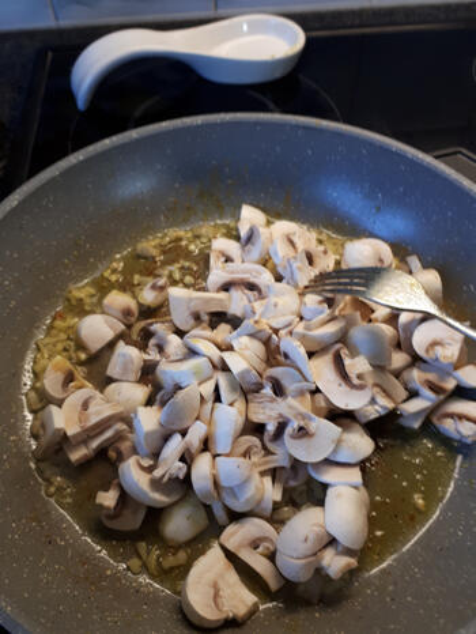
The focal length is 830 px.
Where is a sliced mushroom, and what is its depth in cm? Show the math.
Location: (215, 592)
Edges: (197, 559), (240, 622)
Size in pixels = sqrt((240 - 197)**2 + (622 - 559)**2) = 76 px
Physical size ~ 4.0 cm
Depth = focal length * physical size / size in pixels = 830 * 4.0 / 76 = 43.7 cm
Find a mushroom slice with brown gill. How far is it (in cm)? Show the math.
Location: (255, 547)
Edges: (235, 521), (280, 587)
Size in pixels = sqrt((280 - 235)**2 + (587 - 521)**2) = 80 px
Physical size ~ 4.4 cm
Depth = focal length * physical size / size in pixels = 830 * 4.4 / 80 = 45.7 cm
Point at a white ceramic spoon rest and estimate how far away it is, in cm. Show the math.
Location: (199, 49)
Edges: (74, 65), (305, 41)
Size in pixels = sqrt((305 - 74)**2 + (65 - 41)**2) = 232 px
Physical size ~ 18.7 cm
Depth = focal length * physical size / size in pixels = 830 * 18.7 / 232 = 66.9 cm
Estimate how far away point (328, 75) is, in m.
0.711
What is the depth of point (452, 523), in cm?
47.9
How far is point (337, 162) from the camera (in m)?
0.602
